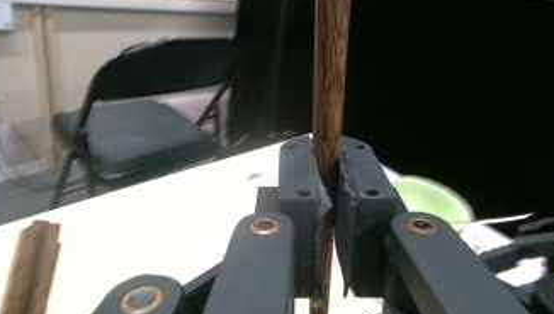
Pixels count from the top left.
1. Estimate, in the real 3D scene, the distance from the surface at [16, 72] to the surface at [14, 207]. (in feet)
Around 1.6 feet, point to point.
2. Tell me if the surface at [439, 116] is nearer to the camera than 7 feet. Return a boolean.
true
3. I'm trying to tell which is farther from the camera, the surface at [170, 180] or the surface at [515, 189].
The surface at [515, 189] is further.
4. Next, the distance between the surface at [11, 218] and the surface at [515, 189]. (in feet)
Around 5.6 feet.
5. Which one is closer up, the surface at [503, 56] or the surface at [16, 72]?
Pretty sure it's the surface at [503, 56].
